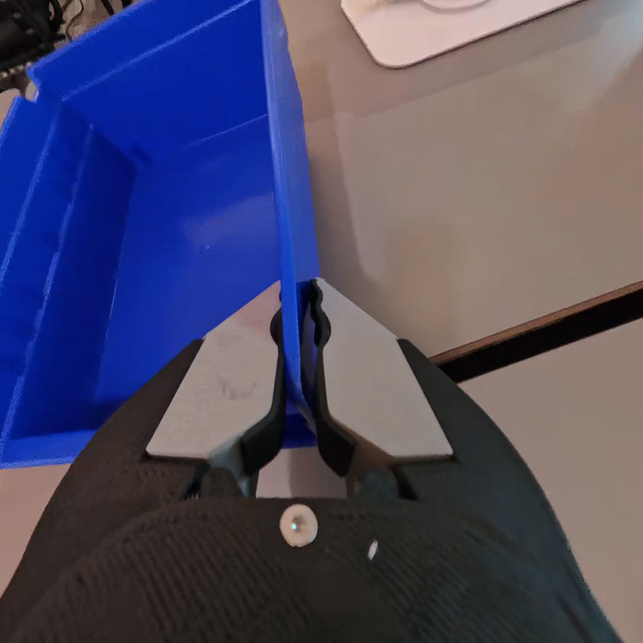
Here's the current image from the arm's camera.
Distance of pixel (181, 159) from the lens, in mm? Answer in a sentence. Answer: The distance from the camera to pixel (181, 159) is 288 mm.
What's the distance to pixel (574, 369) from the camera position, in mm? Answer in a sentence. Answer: From the viewpoint of this photo, pixel (574, 369) is 195 mm away.
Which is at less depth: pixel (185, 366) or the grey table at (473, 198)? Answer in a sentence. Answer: Measured from the camera, the closer of pixel (185, 366) and the grey table at (473, 198) is pixel (185, 366).
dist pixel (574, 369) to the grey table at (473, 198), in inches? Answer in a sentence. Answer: Pixel (574, 369) and the grey table at (473, 198) sit about 5.3 in from each other.
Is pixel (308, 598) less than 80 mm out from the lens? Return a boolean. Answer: true
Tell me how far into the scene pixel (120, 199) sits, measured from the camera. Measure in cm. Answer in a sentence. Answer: The distance from the camera to pixel (120, 199) is 27.8 cm.
